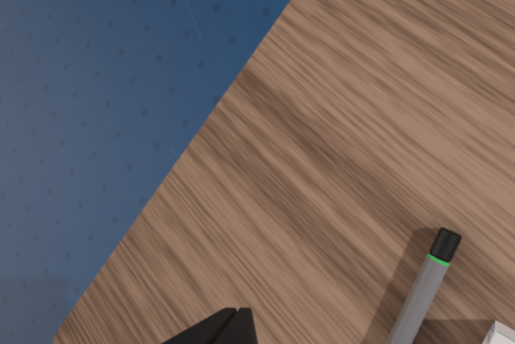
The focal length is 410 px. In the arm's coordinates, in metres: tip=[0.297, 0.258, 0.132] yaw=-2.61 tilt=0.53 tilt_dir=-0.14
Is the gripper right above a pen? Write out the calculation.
Pen: pixel (410, 318)
Spot straight below the gripper: (361, 277)
Gap right in the image ≈ 0.028 m
Gap up in the image ≈ -0.016 m
Image right, in the arm's axes = (cos(yaw), sin(yaw)) = (cos(-2.61), sin(-2.61)) = (-0.862, -0.507)
Image up, in the arm's axes = (-sin(yaw), cos(yaw)) = (0.507, -0.862)
Move = gap right · image right + gap up · image up = 0.028 · (-0.862, -0.507) + (-0.016) · (0.507, -0.862) = (-0.032, 0.000) m
Target = tip + move = (0.297, 0.258) + (-0.032, 0.000) = (0.265, 0.258) m
Length of the move = √((-0.032)² + 0.000²) = 0.032 m
Lined up (within 0.02 m)? 0.032 ≥ 0.02, so no
